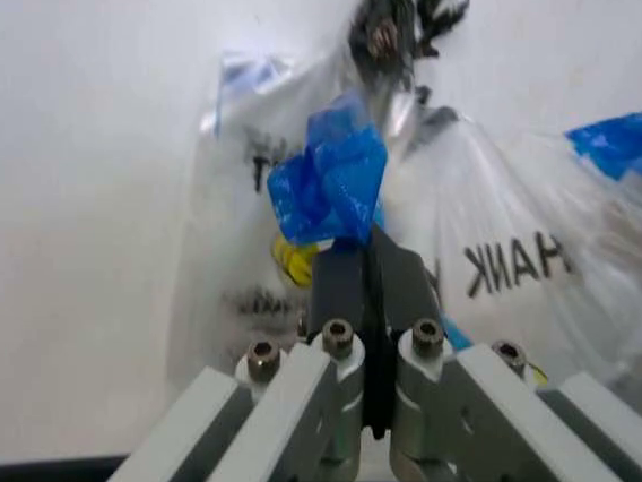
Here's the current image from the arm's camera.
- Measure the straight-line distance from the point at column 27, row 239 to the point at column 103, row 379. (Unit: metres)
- 0.169 metres
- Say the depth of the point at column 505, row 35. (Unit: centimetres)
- 44.7 centimetres
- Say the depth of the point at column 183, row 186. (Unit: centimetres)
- 40.6 centimetres
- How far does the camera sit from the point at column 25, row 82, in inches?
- 12.9 inches
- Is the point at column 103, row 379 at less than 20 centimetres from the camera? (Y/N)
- N
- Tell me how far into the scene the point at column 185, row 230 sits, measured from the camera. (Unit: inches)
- 15.3 inches
